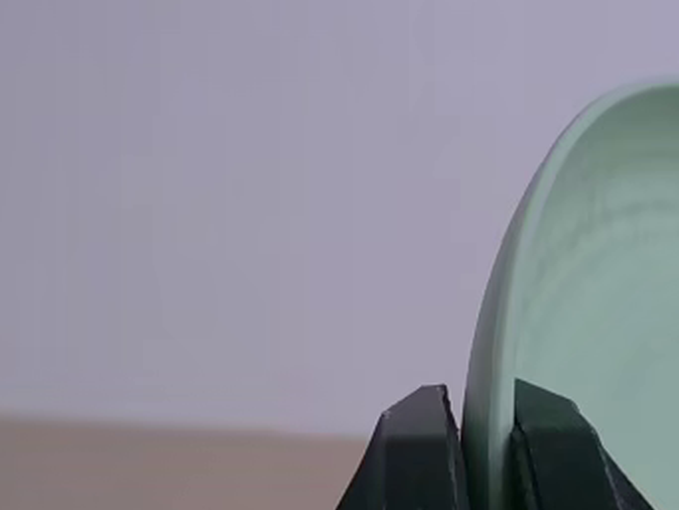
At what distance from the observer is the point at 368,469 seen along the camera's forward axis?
0.074 meters

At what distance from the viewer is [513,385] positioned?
81 millimetres

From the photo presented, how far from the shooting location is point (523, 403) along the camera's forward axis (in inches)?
3.15

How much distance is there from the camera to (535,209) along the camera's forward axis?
0.111 meters

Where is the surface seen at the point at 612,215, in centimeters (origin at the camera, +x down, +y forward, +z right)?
(-0.8, 14.8, 5.2)

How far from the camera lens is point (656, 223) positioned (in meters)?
0.157

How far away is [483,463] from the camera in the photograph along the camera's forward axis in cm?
7.7

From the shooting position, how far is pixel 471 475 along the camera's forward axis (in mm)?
78

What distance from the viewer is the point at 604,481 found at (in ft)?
0.226

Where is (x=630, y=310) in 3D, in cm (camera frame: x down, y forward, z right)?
(1.0, 14.4, 5.5)

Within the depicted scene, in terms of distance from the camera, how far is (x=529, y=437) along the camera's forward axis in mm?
74

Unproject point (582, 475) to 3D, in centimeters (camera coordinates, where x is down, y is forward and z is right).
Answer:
(2.0, 6.9, 2.2)
